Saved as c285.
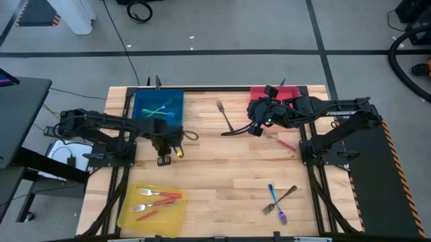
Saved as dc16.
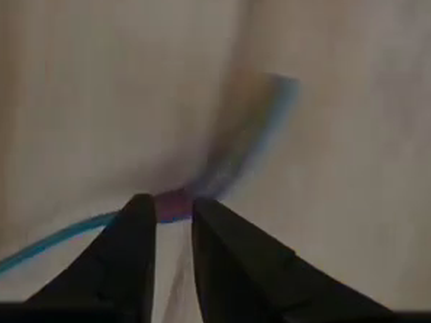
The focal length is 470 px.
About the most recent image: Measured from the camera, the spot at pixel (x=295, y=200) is 18 centimetres away.
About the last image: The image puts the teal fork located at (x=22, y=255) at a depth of 16 centimetres.
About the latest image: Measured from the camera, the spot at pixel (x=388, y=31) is 17 centimetres away.
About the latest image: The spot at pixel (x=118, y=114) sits 15 centimetres from the camera.
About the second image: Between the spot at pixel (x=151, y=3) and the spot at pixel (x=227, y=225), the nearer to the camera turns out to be the spot at pixel (x=227, y=225).
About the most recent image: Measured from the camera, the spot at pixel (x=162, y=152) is 16 centimetres away.
